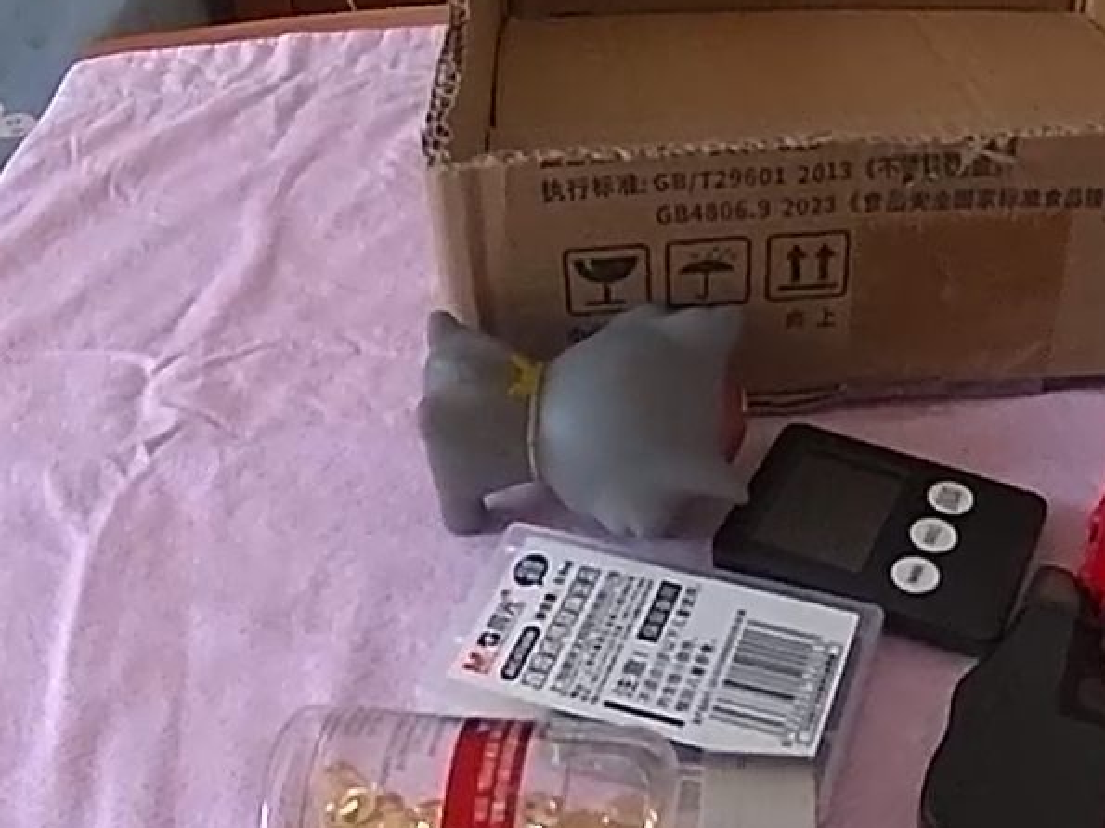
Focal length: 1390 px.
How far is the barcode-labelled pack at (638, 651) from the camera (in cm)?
29.4
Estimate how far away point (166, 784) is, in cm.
27.8
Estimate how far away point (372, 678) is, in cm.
29.9
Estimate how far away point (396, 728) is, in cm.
23.2
